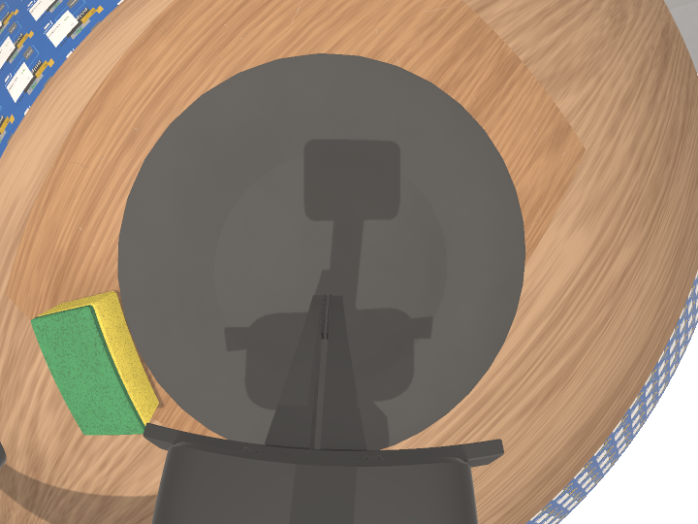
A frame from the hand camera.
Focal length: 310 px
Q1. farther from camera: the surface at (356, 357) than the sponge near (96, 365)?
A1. yes

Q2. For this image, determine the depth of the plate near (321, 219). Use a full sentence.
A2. The camera is separated from the plate near (321, 219) by 18.8 cm.

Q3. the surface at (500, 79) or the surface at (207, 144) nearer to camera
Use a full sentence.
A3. For the surface at (500, 79) versus the surface at (207, 144), closer to the camera is the surface at (207, 144).

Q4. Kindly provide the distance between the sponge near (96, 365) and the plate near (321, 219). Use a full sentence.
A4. The real-world distance between the sponge near (96, 365) and the plate near (321, 219) is approximately 16.8 cm.

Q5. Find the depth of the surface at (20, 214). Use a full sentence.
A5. Along the camera's viewing axis, the surface at (20, 214) is 14.0 cm out.

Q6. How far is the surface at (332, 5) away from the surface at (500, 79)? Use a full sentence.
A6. The estimated distance from the surface at (500, 79) to the surface at (332, 5) is 14.1 cm.

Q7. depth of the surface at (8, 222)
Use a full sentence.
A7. The camera sees the surface at (8, 222) at a depth of 13.6 cm.

